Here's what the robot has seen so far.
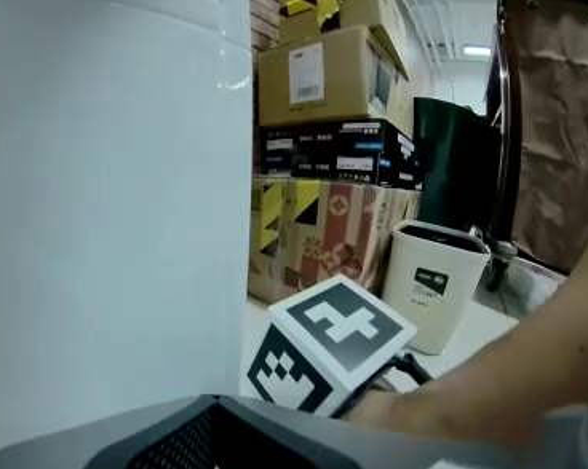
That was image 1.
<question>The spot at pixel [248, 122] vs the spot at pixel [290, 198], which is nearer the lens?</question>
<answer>The spot at pixel [248, 122].</answer>
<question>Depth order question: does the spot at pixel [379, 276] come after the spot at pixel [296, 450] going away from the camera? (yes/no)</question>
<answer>Yes.</answer>
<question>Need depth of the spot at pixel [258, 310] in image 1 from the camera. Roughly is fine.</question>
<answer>About 565 millimeters.</answer>
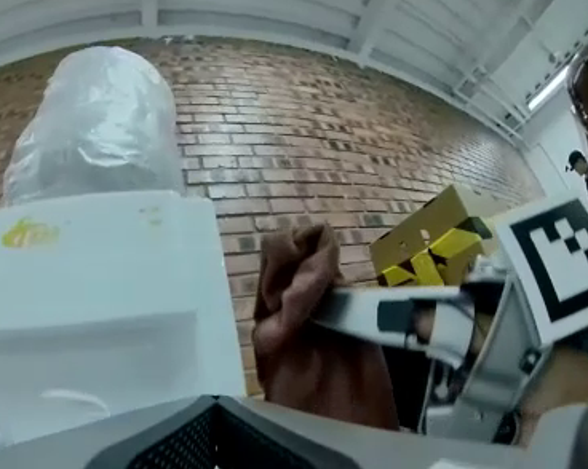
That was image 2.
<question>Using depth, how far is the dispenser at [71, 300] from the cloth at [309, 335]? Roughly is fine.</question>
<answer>About 163 millimeters.</answer>
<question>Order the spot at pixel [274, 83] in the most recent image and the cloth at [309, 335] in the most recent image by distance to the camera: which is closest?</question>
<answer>The cloth at [309, 335] in the most recent image.</answer>
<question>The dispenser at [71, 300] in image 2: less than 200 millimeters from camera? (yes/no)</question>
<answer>Yes.</answer>
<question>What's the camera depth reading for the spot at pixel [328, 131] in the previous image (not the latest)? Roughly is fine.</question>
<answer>About 634 millimeters.</answer>
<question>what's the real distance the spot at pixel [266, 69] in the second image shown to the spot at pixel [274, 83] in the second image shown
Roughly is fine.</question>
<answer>About 160 millimeters.</answer>
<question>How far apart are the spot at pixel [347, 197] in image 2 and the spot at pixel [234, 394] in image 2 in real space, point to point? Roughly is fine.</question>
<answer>About 857 millimeters.</answer>
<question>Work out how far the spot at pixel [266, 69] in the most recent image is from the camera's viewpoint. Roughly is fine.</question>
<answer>About 1231 millimeters.</answer>
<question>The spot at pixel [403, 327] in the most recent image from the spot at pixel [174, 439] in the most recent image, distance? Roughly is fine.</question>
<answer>About 125 millimeters.</answer>
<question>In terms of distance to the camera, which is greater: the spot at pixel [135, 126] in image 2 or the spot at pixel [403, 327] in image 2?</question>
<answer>The spot at pixel [135, 126] in image 2.</answer>
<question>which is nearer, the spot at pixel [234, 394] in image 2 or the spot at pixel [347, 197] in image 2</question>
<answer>The spot at pixel [234, 394] in image 2.</answer>
